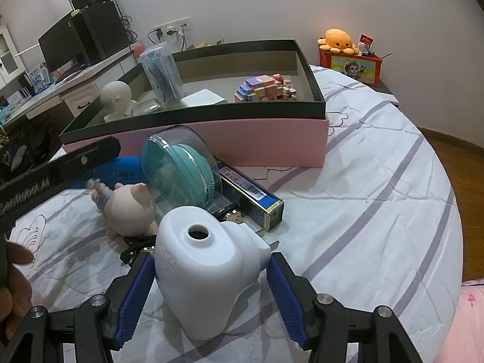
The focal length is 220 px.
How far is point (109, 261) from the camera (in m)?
0.15
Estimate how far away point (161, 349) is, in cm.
10.6
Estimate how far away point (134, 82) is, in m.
0.33
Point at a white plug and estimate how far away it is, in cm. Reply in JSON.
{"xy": [204, 267], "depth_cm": 7.6}
